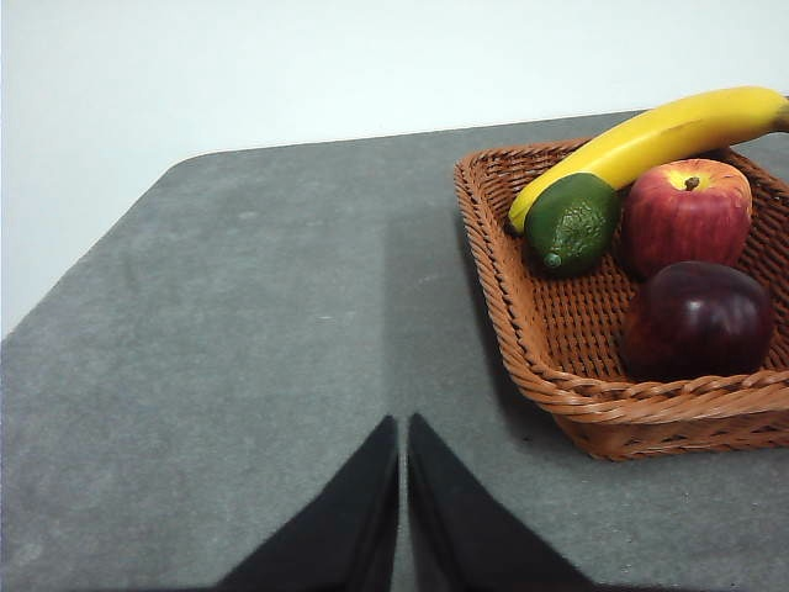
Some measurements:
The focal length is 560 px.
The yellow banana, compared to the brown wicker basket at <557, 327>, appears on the right side in the image.
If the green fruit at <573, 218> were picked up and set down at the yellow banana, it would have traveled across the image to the right.
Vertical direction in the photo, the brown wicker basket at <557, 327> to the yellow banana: up.
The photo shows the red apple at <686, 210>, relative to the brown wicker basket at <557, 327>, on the right.
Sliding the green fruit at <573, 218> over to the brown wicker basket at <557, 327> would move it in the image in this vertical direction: down.
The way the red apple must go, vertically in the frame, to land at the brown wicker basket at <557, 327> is down.
